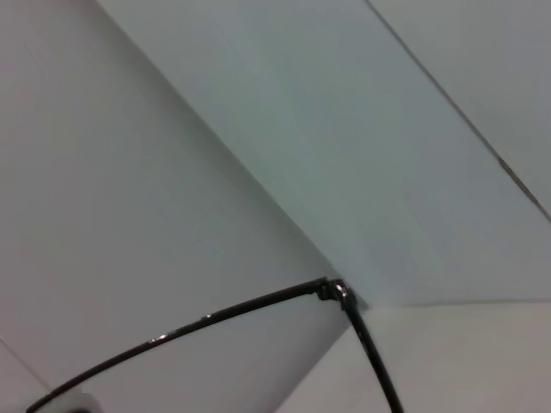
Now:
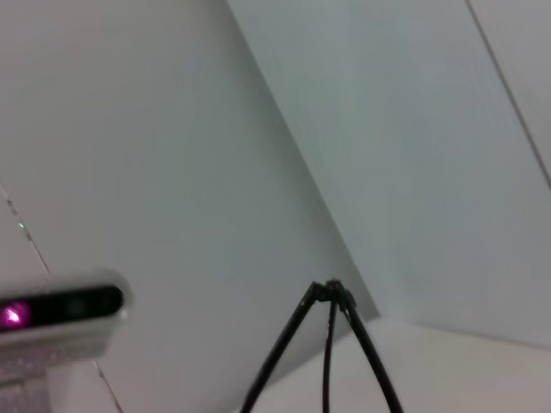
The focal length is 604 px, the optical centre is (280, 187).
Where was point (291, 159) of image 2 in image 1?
[245, 180]
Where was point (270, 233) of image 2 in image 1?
[245, 259]
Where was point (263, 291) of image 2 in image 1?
[254, 318]
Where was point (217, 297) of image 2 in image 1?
[209, 338]
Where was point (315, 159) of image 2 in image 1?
[268, 174]
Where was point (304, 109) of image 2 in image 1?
[242, 129]
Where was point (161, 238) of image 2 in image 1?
[136, 297]
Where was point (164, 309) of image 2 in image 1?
[159, 366]
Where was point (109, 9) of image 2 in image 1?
[19, 85]
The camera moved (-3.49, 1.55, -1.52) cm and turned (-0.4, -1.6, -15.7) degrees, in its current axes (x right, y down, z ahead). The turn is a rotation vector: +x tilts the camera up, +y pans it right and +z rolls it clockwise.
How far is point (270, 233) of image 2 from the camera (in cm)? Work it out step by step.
Same point in image 1: (245, 259)
Lens distortion: small
Without the rotation = (245, 259) rotated by (0.4, 1.6, 15.7) degrees = (244, 245)
Shift in x = 244 - 270 = -26 px
Pixels from centre = 244 - 280 = -36 px
Depth = (focal length * move right - pixels from centre * move ahead) / shift = (604 * (-3.49) - (-36) * (-1.52)) / (-26) = (-2107.96 - 54.72) / (-26) = -2162.68 / (-26) = 83.2 cm
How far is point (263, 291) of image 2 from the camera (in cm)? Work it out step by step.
Same point in image 1: (254, 318)
Lens distortion: small
Without the rotation = (254, 318) rotated by (0.4, 1.6, 15.7) degrees = (237, 304)
Shift in x = 237 - 263 = -26 px
Pixels from centre = 237 - 280 = -43 px
Depth = (focal length * move right - pixels from centre * move ahead) / shift = (604 * (-3.49) - (-43) * (-1.52)) / (-26) = (-2107.96 - 65.36) / (-26) = -2173.32 / (-26) = 83.6 cm
